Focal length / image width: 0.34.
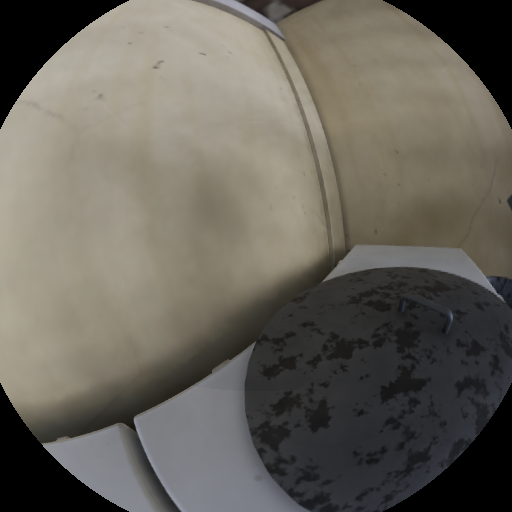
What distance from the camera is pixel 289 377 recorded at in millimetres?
190

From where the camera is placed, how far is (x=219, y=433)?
137 mm

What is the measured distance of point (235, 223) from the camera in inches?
18.22

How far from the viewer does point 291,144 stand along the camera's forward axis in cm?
64.0

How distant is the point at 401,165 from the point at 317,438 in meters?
1.120

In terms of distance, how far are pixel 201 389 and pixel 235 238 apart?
369 millimetres

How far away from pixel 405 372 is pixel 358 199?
0.993m

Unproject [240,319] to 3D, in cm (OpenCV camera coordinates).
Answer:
(-4.6, 18.9, 48.9)

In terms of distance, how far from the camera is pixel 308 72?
0.674 meters

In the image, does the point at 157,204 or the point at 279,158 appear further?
the point at 279,158

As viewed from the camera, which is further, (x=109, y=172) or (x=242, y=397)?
(x=109, y=172)

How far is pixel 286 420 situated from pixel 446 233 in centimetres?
112.0

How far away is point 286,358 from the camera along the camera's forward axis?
22.6 cm

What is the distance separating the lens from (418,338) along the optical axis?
15.0 cm

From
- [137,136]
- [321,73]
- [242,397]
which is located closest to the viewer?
[242,397]

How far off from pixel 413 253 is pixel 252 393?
78.1 cm

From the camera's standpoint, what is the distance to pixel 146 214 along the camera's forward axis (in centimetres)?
30.1

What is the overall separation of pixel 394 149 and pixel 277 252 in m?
0.894

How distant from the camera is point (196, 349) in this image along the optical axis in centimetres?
38.8

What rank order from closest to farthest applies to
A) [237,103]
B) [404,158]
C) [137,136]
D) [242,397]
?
1. [242,397]
2. [137,136]
3. [237,103]
4. [404,158]

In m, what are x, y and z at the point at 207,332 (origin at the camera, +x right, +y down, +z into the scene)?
(-0.128, 0.202, 0.412)

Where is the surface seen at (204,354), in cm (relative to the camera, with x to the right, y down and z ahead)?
(-14.1, 27.0, 40.4)

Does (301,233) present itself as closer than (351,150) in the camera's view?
Yes
